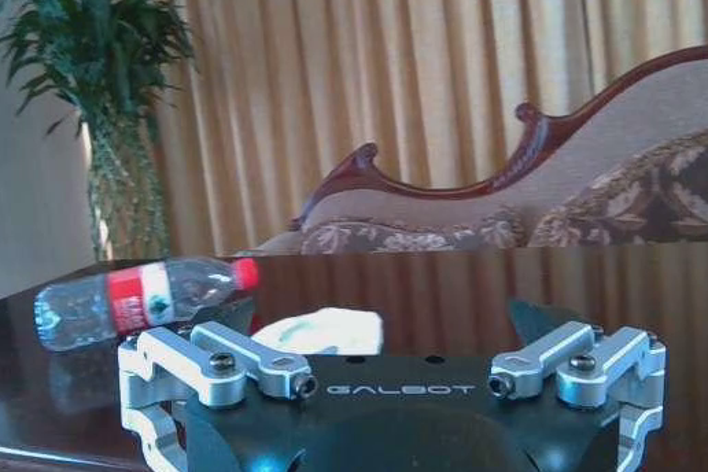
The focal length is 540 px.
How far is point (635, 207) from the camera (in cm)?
140.7
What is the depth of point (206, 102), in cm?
272.0
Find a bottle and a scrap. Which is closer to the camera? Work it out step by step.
Bottle: pixel (144, 297), depth ≈ 51.2 cm
Scrap: pixel (319, 331), depth ≈ 38.4 cm
Depths: 38.4 < 51.2
Closer: scrap
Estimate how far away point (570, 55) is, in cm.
210.8
